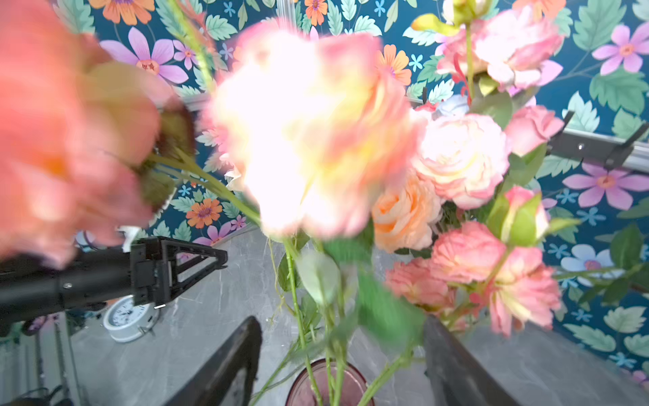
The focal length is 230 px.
Operator: Would a block dropped immediately to the image-right of the vase crowd the space between the vase and the pink rose at (460, 159)?
A. yes
B. no
Robot: A. yes
Operator: If the vase were nudged slightly to the right from the camera's view, would the vase and the pink rose at (460, 159) end up further apart or closer together?
A. closer together
B. further apart
Robot: A. closer together
Operator: If a portrait-mode effect kept the foreground crisp and blurred the background, which of the pink rose at (460, 159) or the vase would end up blurrier?
A. the pink rose
B. the vase
Robot: B. the vase
Operator: If the image is read out row by row starting from the top, is the pink rose at (460, 159) reached after the vase?
A. yes
B. no
Robot: B. no
Operator: A gripper starting at the camera moves straight at a fixed speed. Which of the vase or the pink rose at (460, 159) takes more time to reach?
A. the pink rose
B. the vase
Robot: B. the vase
